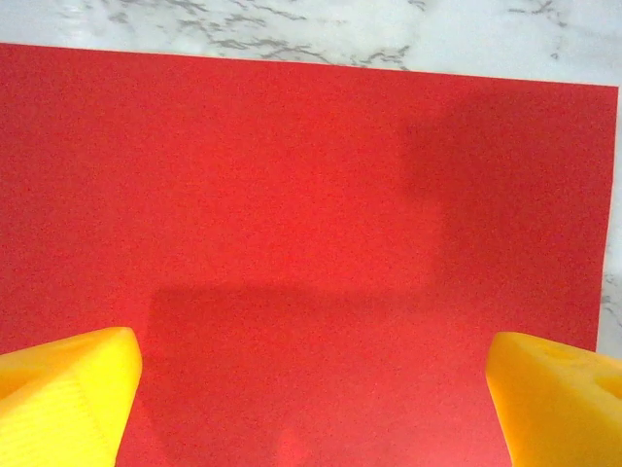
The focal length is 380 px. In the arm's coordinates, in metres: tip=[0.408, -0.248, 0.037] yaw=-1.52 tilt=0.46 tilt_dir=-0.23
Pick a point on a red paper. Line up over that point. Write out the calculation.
Red paper: at (316, 238)
Going straight down, the gripper lands at: (303, 321)
Gap right in the image ≈ 0.003 m
Gap up in the image ≈ 0.026 m
Image right, in the arm's axes = (cos(yaw), sin(yaw)) = (cos(-1.52), sin(-1.52)) = (0.051, -0.999)
Image up, in the arm's axes = (-sin(yaw), cos(yaw)) = (0.999, 0.051)
Move = gap right · image right + gap up · image up = 0.003 · (0.051, -0.999) + 0.026 · (0.999, 0.051) = (0.026, -0.002) m
New position = tip + move = (0.408, -0.248) + (0.026, -0.002) = (0.434, -0.250) m
Distance to move = √(0.026² + (-0.002)²) = 0.026 m
Lined up before the move (within 0.02 m)? 0.026 ≥ 0.02, so no
